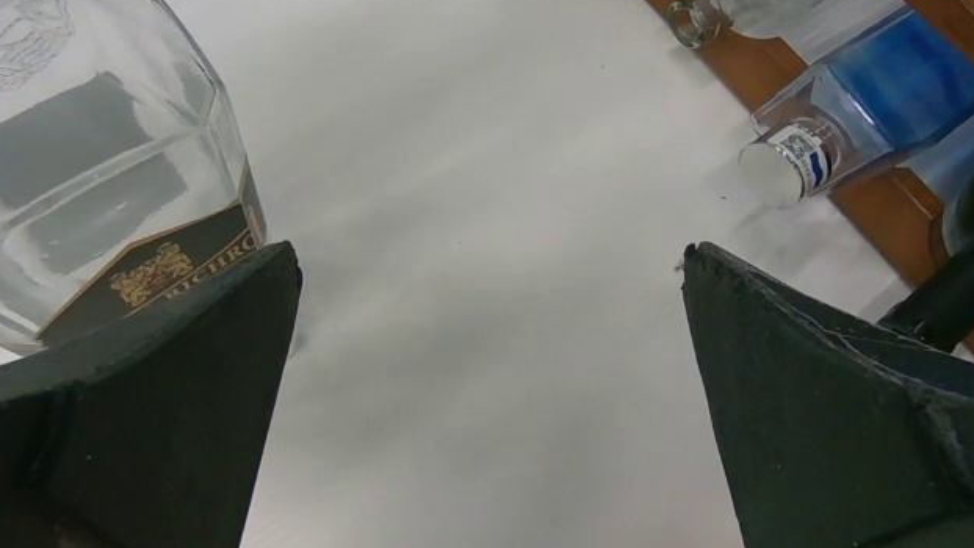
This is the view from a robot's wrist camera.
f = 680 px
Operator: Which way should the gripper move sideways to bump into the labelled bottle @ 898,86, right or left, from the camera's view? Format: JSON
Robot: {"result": "right"}
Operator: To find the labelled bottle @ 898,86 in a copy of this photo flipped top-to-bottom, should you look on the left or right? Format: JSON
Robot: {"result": "right"}
